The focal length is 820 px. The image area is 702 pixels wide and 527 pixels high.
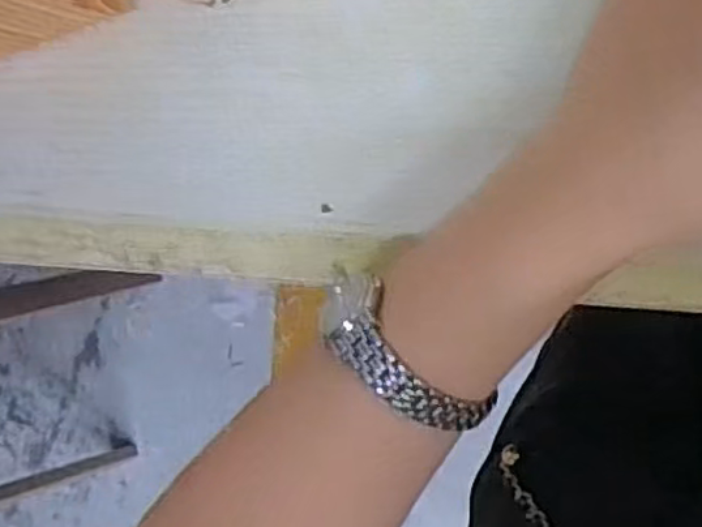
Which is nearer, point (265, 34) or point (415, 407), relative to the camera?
point (415, 407)

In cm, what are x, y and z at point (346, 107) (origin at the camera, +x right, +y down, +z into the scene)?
(0.0, -5.7, 30.0)

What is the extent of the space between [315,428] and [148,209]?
0.12 m

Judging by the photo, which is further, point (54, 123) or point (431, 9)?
point (54, 123)

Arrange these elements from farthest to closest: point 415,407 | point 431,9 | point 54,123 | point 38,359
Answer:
point 38,359, point 54,123, point 431,9, point 415,407

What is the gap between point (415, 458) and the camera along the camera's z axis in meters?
0.27

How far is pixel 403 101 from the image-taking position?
0.29m

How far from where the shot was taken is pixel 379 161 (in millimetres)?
296

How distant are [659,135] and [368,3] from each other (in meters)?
0.13

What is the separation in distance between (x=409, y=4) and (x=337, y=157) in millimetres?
60

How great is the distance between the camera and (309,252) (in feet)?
1.00

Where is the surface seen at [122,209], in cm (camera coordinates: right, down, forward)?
(-8.2, -2.2, 33.4)

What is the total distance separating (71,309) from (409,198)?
0.97 m

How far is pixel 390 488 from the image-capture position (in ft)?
0.91

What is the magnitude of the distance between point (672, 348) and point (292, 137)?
23.7cm

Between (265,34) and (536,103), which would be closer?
(536,103)

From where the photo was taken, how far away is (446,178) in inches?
11.16

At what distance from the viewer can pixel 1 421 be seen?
130.8 centimetres

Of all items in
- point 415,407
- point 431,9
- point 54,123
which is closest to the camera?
point 415,407

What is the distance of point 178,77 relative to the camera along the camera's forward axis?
0.32m

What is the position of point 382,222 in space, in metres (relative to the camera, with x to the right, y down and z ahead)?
(0.013, -0.015, 0.296)

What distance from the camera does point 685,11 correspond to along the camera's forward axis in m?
0.21

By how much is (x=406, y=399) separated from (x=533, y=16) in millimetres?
135
